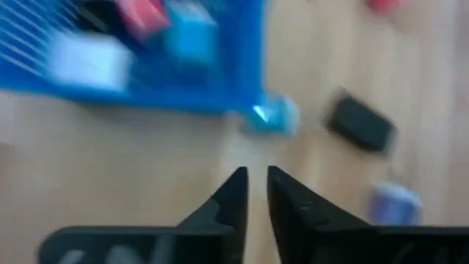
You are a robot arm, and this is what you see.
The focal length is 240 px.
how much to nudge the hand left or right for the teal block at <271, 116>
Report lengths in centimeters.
right 1.7 centimeters
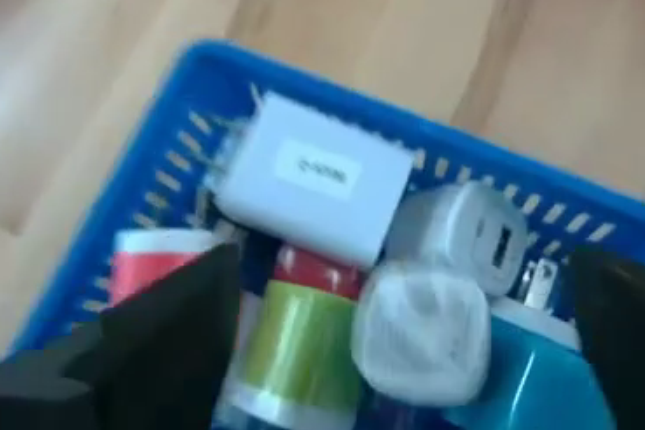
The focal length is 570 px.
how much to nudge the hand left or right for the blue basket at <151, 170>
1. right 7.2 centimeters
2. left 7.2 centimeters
2. left 7.2 centimeters
